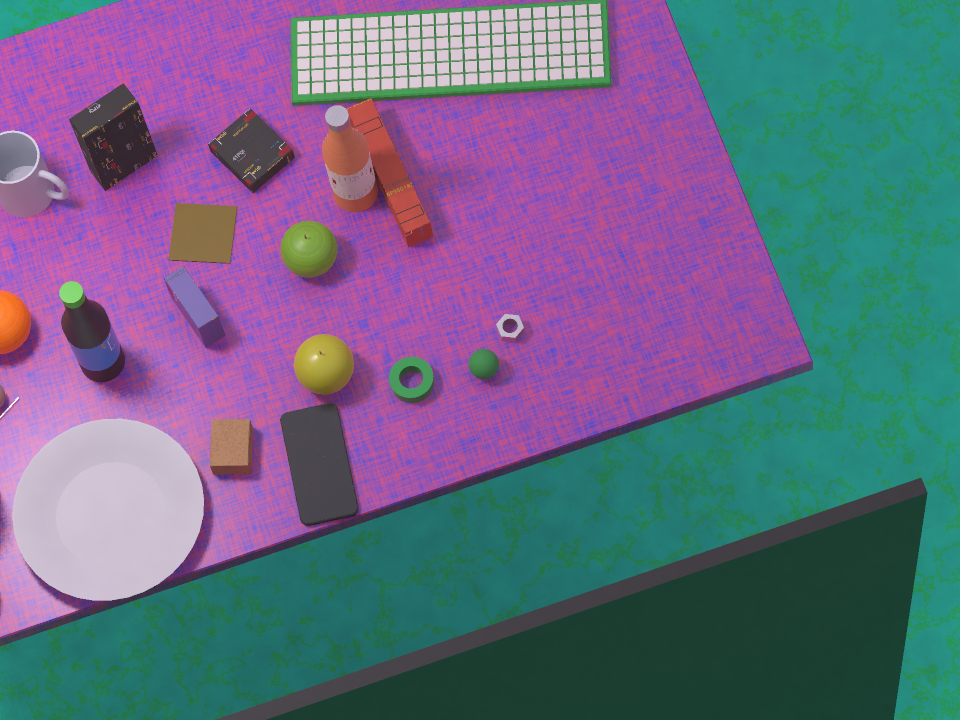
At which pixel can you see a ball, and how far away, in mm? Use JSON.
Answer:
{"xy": [483, 364], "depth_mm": 4421}

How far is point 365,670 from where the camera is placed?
155.48 inches

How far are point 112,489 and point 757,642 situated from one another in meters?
0.86

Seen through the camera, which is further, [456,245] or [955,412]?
[955,412]

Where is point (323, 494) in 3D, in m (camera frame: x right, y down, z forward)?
(-0.202, 0.174, 4.400)

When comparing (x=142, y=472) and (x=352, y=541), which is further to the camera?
(x=352, y=541)

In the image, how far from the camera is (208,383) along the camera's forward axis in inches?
176.36

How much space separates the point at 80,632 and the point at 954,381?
1.44 metres

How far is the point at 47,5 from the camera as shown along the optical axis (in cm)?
579.6

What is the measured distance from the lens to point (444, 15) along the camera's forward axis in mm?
4642

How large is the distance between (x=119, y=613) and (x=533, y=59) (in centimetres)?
128.3

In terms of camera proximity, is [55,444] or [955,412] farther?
[955,412]

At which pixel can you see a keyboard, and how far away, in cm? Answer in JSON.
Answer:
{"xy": [450, 52], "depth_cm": 462.3}

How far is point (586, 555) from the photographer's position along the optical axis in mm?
5355

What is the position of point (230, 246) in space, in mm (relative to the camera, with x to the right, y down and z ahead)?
(-333, -152, 4549)

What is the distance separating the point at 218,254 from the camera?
178.98 inches

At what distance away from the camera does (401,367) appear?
175.12 inches

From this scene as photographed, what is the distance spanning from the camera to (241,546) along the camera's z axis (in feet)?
14.40

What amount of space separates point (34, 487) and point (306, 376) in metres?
0.38
